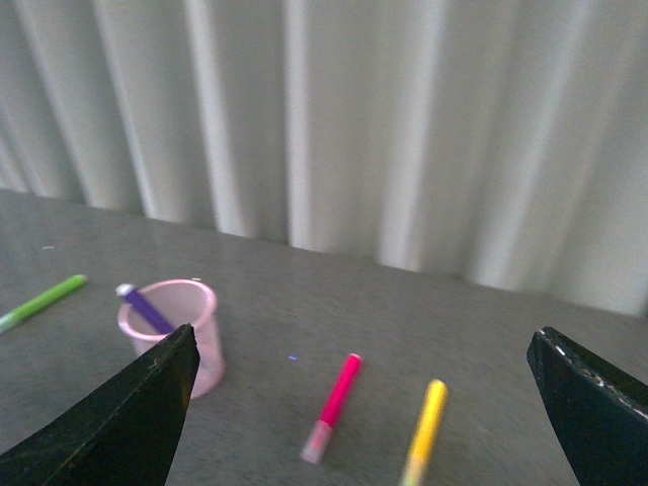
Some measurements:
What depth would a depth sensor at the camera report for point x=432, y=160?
about 0.538 m
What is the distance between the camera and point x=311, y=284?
about 0.596 m
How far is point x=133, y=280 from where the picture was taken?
about 0.593 m
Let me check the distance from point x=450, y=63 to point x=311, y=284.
about 0.342 m
